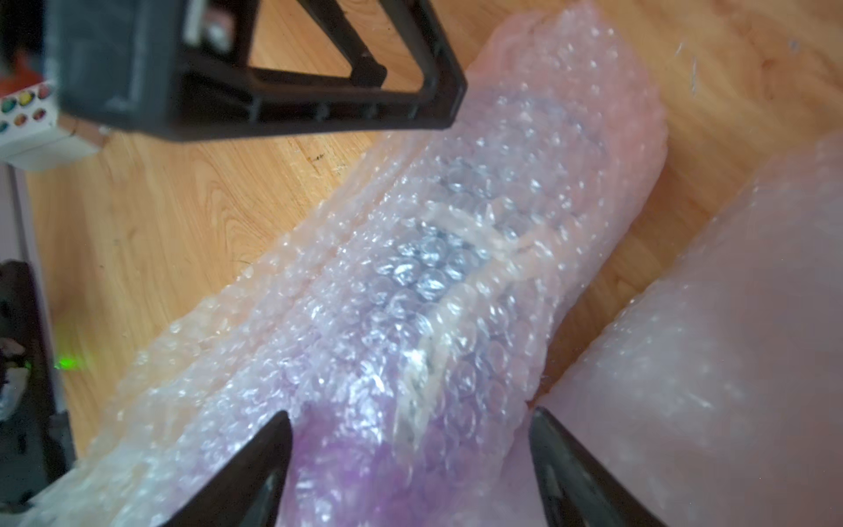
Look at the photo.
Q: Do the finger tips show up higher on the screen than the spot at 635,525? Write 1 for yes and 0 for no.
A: 1.
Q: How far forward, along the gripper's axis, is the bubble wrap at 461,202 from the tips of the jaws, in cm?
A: 5.3 cm.
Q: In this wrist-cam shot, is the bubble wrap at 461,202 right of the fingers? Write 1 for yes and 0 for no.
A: 1
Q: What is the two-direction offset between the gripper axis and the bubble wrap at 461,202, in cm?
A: Right 1.8 cm; up 5.4 cm.
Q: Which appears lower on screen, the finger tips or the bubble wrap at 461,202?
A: The finger tips.
